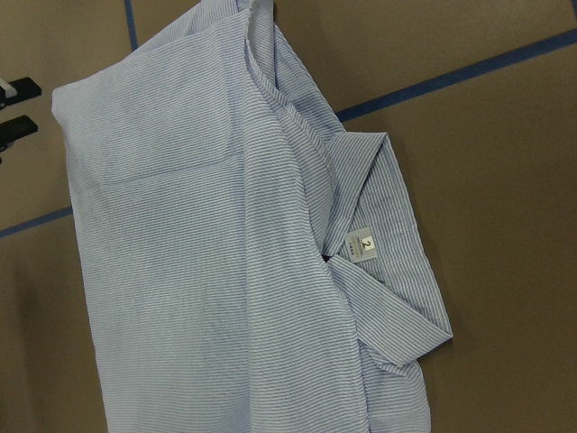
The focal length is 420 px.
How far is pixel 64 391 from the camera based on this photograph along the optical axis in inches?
19.82

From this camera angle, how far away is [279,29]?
0.375 metres

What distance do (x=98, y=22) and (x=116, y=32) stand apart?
0.035 m

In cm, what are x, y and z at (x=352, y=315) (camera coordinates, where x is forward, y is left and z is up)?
(33.4, -5.1, -8.0)

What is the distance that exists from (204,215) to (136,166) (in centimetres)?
10.0

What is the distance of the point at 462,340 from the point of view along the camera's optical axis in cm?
31.1

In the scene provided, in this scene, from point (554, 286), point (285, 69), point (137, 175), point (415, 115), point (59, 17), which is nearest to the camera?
point (554, 286)

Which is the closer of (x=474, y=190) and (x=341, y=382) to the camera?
(x=474, y=190)

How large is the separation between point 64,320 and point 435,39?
1.649 ft

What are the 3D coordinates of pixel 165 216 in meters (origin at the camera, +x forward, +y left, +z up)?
(0.435, 0.129, -0.001)

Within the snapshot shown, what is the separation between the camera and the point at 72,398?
1.631ft

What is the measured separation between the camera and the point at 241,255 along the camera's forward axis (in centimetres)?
39.6

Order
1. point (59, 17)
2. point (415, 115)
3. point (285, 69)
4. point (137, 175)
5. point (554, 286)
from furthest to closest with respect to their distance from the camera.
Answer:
point (59, 17) > point (137, 175) > point (285, 69) > point (415, 115) > point (554, 286)

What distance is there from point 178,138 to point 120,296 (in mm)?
185

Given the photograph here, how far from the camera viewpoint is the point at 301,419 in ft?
1.122

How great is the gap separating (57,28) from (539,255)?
1.916 feet

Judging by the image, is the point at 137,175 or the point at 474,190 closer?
the point at 474,190

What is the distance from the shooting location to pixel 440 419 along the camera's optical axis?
31.6 cm

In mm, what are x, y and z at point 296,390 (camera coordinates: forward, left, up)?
(345, -5, -145)

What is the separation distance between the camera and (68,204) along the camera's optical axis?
0.505m

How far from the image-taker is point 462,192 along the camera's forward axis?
0.313 meters

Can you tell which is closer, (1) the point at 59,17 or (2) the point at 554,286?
(2) the point at 554,286

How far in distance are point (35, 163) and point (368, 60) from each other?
0.438m
